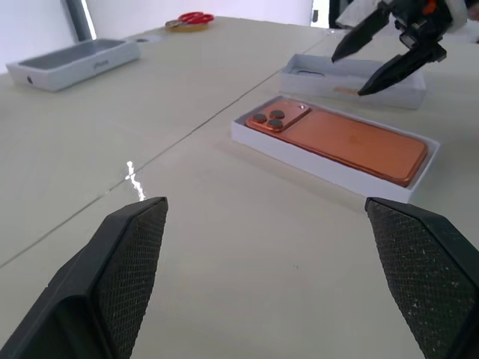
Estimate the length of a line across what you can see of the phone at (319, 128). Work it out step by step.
Actual span ≈ 15.8 cm
Edges: (264, 108), (419, 166)
Span in the image = √((419 - 264)² + (166 - 108)²) = 165 px
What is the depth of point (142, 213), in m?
0.08
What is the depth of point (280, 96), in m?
0.35
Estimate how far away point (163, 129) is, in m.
0.34
